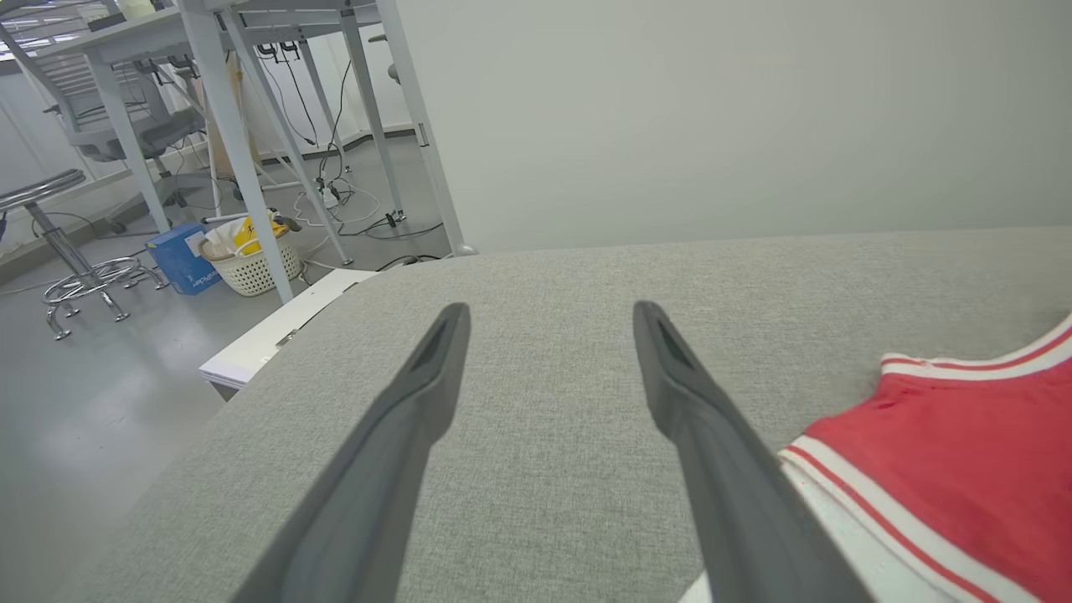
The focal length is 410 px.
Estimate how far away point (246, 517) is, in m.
0.217
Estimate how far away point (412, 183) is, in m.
2.032
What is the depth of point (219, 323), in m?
1.185
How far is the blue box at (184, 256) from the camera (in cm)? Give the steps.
Real size ≈ 20.9 cm
Edges: (172, 230), (201, 290)
Size in pixels = √((201 - 172)² + (290 - 230)²) = 67 px
Distance = focal length × real size / size in pixels = 410 × 20.9 / 67 = 127.9 cm
